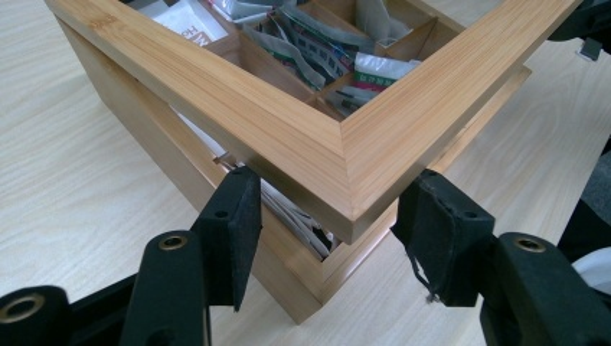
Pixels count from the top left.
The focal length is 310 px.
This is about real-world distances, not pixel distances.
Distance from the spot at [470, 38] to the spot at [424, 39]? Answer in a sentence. The distance separating the spot at [424, 39] and the spot at [470, 38] is roughly 12.7 cm.
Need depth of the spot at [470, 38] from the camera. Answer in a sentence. The camera's distance to the spot at [470, 38] comes out to 13.5 cm.
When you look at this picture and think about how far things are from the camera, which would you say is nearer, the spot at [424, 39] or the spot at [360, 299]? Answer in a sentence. Between the spot at [424, 39] and the spot at [360, 299], the one more in the foreground is the spot at [360, 299].
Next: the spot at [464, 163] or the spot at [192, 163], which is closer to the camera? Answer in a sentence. Looking at the spot at [464, 163] and the spot at [192, 163], the camera sits closer to the spot at [192, 163].
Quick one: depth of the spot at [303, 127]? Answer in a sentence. From the viewpoint of this photo, the spot at [303, 127] is 9.1 cm away.
